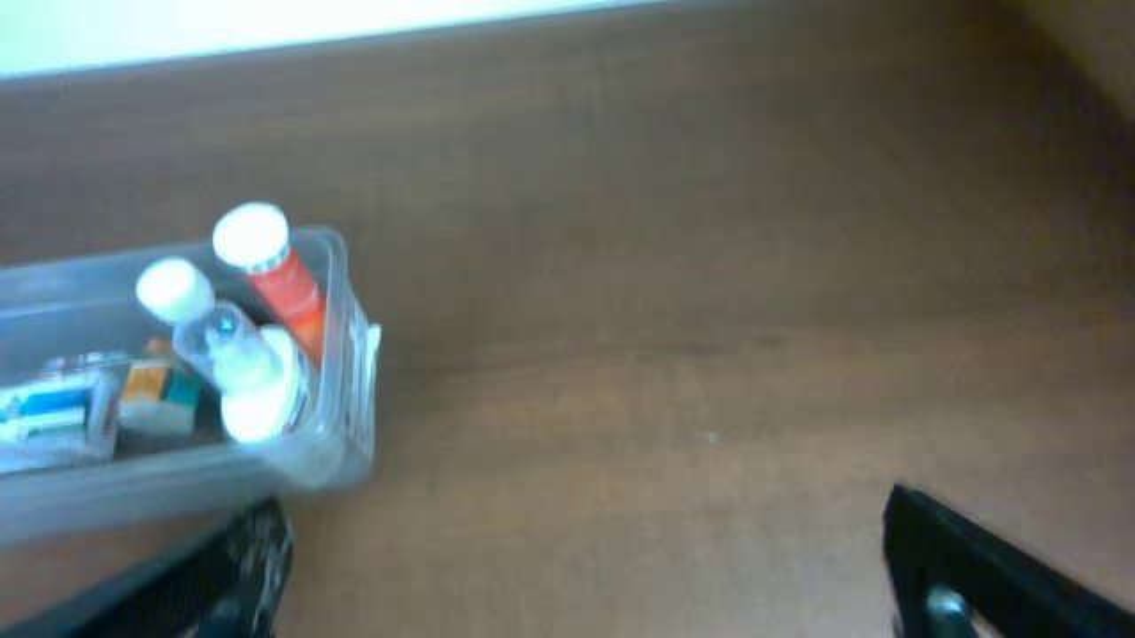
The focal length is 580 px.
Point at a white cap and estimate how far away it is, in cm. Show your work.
Location: (174, 289)
Opposite edges: (152, 313), (196, 269)
Apparent size = √((196 - 152)² + (313 - 269)²) = 62 px
Actual size ≈ 3.0 cm
Depth = focal length × actual size / apparent size = 580 × 3.0 / 62 = 28.1 cm
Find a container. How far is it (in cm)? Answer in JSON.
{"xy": [73, 312], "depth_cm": 35.3}
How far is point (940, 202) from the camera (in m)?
0.457
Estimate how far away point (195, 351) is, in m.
0.249
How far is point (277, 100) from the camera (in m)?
0.553
